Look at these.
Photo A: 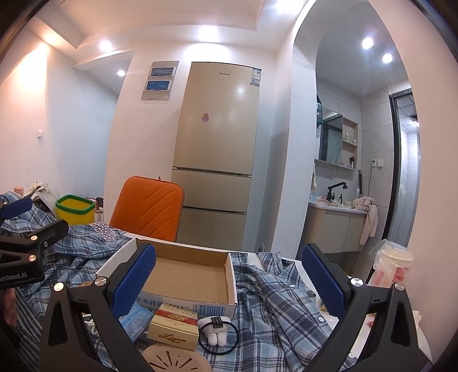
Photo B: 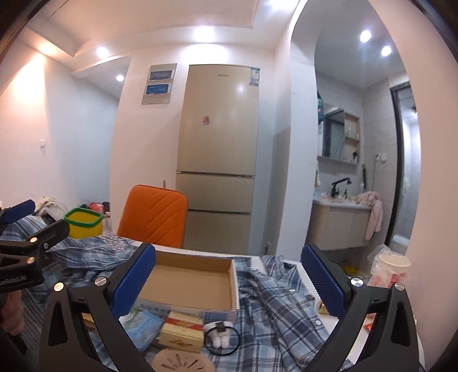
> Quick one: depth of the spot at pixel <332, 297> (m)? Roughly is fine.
0.06 meters.
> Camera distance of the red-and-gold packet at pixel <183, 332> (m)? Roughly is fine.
0.17 meters.
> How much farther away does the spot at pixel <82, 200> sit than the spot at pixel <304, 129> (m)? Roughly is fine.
1.15 meters.
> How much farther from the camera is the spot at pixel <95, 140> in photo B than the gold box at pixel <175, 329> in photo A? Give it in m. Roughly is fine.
2.29 meters.
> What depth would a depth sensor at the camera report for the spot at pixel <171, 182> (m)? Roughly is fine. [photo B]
1.63 meters.
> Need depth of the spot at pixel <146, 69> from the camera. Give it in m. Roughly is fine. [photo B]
1.46 meters.
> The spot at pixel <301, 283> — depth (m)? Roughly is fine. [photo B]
0.38 meters.
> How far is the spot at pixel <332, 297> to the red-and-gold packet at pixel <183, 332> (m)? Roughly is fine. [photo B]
0.20 meters.
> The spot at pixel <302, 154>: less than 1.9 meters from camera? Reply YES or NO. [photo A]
YES.
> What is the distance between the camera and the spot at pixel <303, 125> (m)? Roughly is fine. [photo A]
1.19 meters.
